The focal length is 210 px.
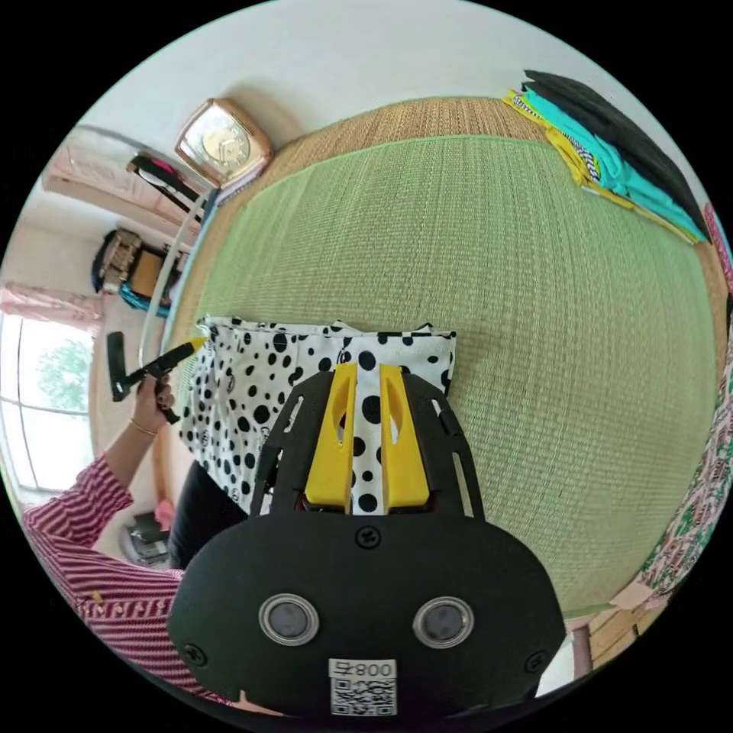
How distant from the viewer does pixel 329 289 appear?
0.23 meters

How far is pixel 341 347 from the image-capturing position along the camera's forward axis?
0.20 meters

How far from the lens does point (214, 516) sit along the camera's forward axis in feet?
0.86

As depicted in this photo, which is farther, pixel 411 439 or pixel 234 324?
pixel 234 324

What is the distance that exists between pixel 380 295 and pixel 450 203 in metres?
0.13

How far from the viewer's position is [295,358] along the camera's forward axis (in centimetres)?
22.4

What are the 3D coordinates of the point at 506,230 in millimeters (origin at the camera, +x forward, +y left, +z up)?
(147, -136, 137)

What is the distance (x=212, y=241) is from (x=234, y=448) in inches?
21.67

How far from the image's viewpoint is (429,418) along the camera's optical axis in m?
0.08

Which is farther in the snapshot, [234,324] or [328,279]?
[234,324]

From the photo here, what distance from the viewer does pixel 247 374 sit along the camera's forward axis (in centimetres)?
25.8

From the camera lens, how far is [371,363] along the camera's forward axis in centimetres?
18.3

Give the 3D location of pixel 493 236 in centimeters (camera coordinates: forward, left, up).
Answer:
(15.3, -12.2, 13.0)

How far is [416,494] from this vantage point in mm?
60

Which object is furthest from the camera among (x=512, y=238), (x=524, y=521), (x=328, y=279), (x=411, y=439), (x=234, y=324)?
(x=234, y=324)

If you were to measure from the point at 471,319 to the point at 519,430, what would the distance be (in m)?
0.10

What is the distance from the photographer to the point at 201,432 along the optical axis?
294 mm

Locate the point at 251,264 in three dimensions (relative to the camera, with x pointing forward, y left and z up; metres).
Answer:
(0.307, 0.193, 0.189)

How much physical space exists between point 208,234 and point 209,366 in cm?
48.2

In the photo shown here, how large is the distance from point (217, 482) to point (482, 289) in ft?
1.40

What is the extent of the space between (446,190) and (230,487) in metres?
0.48

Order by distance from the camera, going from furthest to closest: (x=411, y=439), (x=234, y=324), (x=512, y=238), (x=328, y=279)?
(x=234, y=324)
(x=328, y=279)
(x=512, y=238)
(x=411, y=439)

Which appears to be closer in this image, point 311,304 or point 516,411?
point 516,411
